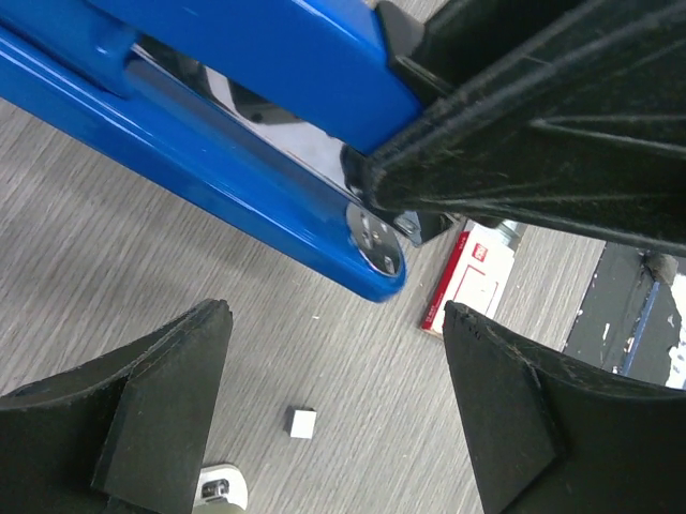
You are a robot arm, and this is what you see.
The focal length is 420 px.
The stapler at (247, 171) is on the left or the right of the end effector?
Left, as far as I can tell.

